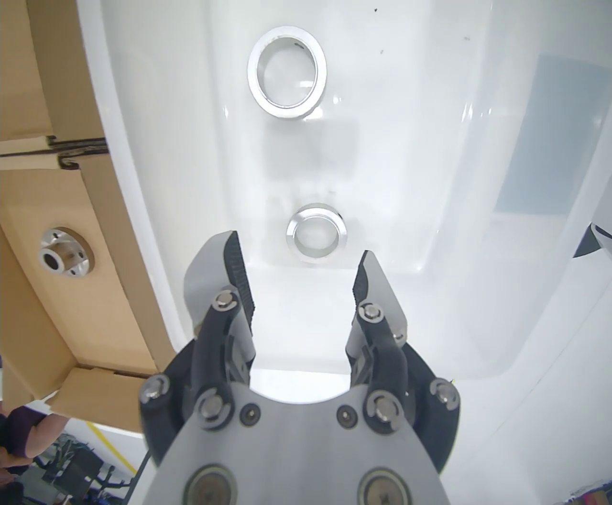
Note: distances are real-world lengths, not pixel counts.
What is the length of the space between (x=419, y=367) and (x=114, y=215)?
0.198m

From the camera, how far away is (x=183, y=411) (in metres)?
0.066

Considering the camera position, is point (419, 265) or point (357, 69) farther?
point (419, 265)

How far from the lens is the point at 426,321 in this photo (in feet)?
0.772

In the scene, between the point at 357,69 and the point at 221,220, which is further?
the point at 221,220

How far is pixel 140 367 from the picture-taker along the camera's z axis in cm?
30.9

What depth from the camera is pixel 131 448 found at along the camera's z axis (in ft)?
7.461

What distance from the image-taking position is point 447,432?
0.199ft

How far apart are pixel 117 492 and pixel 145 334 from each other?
163.00 inches

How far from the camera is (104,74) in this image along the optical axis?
0.453ft

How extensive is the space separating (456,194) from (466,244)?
0.153 feet

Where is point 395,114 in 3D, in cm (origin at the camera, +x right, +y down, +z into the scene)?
(6.6, -9.5, 15.1)

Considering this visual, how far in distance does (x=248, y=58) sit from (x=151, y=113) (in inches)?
3.23

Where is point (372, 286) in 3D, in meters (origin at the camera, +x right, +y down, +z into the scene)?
(0.034, 0.014, 0.104)

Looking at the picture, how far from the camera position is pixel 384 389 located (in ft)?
0.211

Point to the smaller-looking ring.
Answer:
(316, 232)

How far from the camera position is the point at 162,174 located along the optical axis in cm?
18.3

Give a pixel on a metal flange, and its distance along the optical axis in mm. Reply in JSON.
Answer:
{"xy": [60, 251], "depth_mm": 210}

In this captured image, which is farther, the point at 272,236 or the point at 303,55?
the point at 272,236
